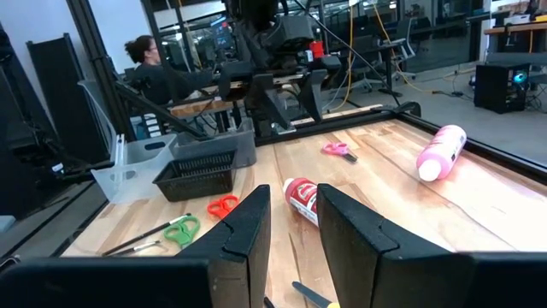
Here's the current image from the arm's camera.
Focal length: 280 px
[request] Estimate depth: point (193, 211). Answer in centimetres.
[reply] 49.2 centimetres.
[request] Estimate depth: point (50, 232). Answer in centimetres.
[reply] 241.8 centimetres.
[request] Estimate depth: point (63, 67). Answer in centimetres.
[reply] 308.0 centimetres.
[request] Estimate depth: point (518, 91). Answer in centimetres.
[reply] 265.0 centimetres.
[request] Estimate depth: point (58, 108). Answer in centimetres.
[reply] 313.6 centimetres.
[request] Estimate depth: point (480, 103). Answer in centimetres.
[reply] 294.7 centimetres.
